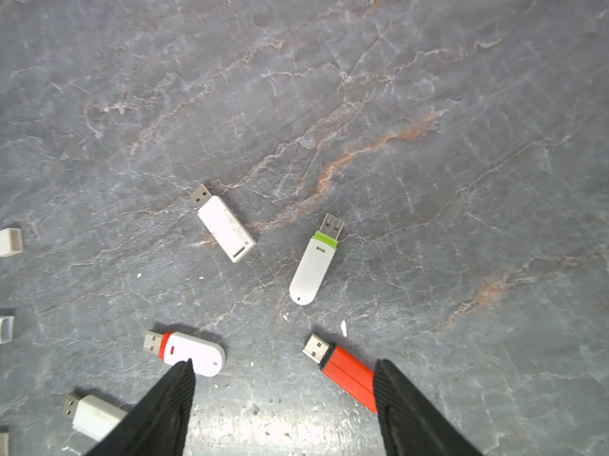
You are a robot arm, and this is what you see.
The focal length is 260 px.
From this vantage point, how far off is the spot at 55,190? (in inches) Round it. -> roughly 7 in
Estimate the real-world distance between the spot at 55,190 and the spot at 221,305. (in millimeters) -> roughly 157 mm
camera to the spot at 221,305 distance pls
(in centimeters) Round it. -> roughly 17 cm
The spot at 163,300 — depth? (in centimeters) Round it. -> roughly 17 cm
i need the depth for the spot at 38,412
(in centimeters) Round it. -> roughly 17 cm
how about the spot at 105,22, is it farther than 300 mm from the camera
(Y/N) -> N
